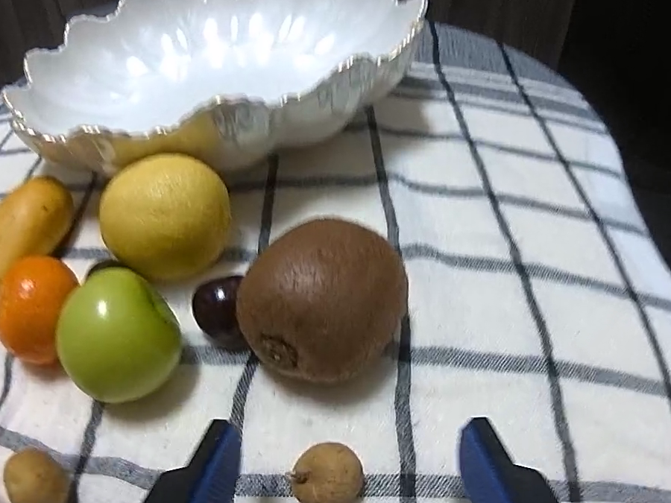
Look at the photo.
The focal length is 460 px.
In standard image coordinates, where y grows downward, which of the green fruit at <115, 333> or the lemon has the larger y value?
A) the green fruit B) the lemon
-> A
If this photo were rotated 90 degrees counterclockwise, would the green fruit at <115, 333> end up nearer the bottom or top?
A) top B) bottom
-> B
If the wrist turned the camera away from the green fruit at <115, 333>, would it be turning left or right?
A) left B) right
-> B
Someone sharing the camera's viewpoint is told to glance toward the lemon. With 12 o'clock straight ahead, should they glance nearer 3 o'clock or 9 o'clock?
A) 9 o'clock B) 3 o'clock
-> A
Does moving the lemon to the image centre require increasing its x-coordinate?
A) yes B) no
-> A
